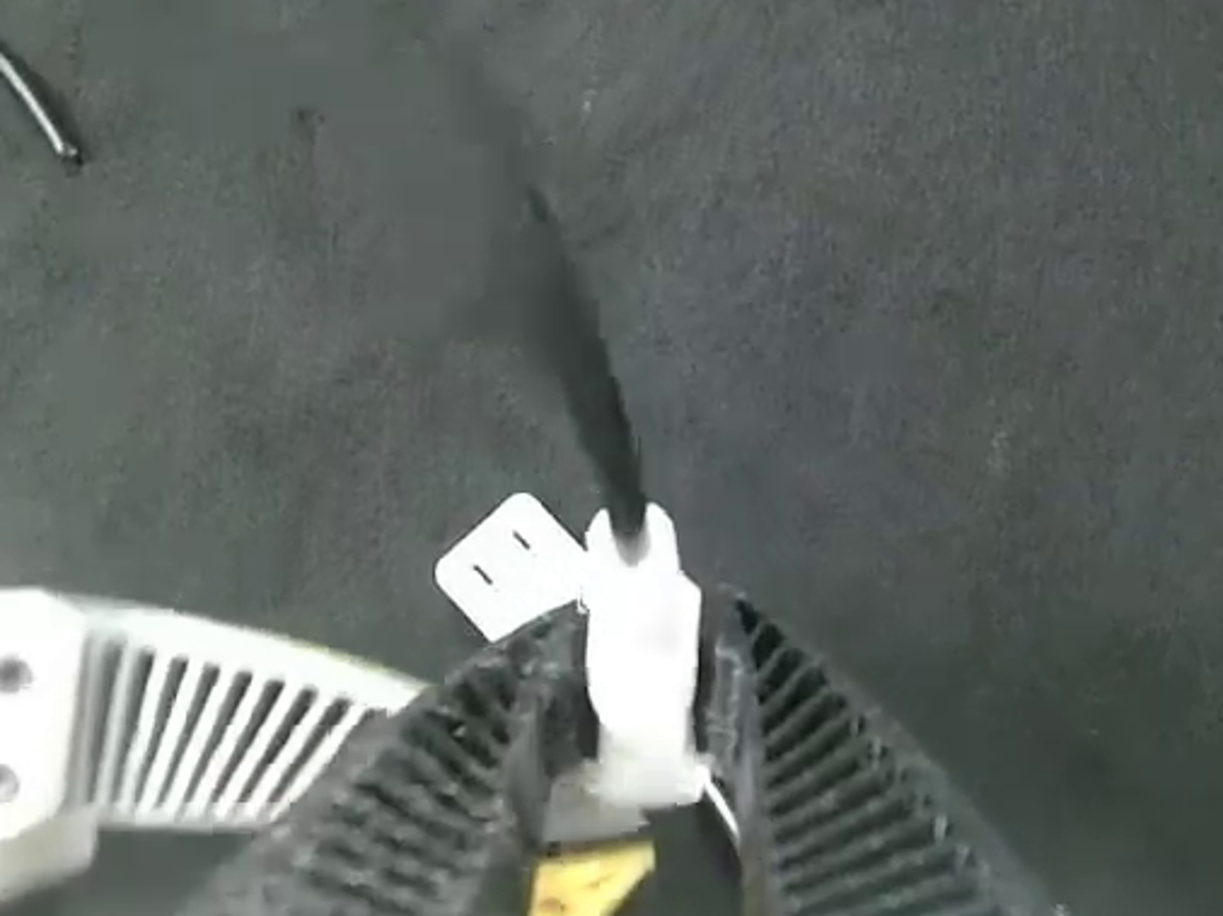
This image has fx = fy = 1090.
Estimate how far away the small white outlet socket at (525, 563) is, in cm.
26.6
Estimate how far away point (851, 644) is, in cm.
27.3
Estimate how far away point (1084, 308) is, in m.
0.290
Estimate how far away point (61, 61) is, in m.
0.284
